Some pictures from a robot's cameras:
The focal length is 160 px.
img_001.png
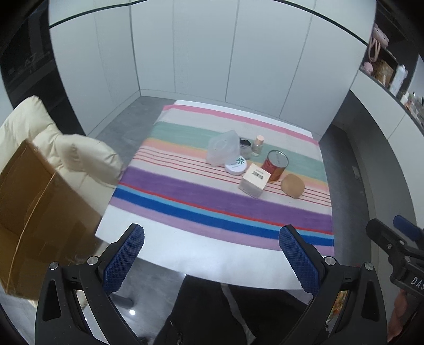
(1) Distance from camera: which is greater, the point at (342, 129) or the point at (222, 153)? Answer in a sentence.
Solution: Seen from the camera, of the point at (342, 129) and the point at (222, 153) the further one is the point at (342, 129).
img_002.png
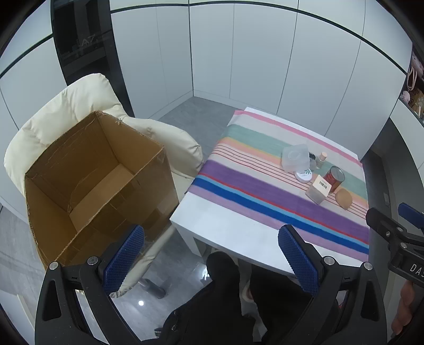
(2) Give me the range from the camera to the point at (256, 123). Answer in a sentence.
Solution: The distance between the lens and the point at (256, 123) is 0.56 meters.
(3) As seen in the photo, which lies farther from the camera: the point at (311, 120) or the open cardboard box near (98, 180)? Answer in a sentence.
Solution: Of the point at (311, 120) and the open cardboard box near (98, 180), the one farther from the camera is the point at (311, 120).
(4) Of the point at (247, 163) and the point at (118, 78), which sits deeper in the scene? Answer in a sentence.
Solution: Comparing the point at (118, 78) and the point at (247, 163), the more distant object is the point at (118, 78).
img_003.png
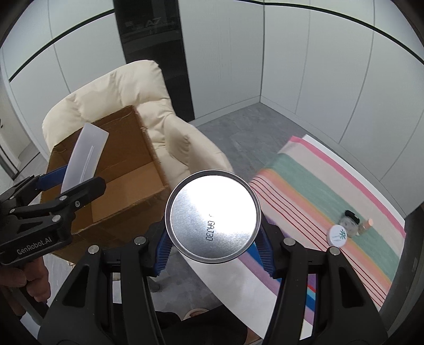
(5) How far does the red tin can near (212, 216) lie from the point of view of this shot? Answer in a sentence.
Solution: From the viewpoint of this photo, the red tin can near (212, 216) is 0.09 meters away.
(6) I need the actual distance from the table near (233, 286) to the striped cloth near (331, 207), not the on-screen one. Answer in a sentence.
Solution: The straight-line distance between the table near (233, 286) and the striped cloth near (331, 207) is 0.30 meters.
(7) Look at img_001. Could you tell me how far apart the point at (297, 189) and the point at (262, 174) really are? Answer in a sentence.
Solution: As the crow flies, the point at (297, 189) to the point at (262, 174) is 0.12 meters.
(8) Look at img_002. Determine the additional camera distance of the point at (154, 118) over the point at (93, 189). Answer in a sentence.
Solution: How much farther the point at (154, 118) is than the point at (93, 189) from the camera: 0.87 meters.
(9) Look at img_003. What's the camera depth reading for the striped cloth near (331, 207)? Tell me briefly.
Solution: The depth of the striped cloth near (331, 207) is 0.33 meters.
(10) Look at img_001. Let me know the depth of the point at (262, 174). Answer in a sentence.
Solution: Relative to the camera, the point at (262, 174) sits at a depth of 0.34 meters.
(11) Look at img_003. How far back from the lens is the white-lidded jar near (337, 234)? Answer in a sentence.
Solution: From where the picture was taken, the white-lidded jar near (337, 234) is about 0.26 meters away.
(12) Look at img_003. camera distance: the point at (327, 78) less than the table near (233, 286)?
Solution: No.
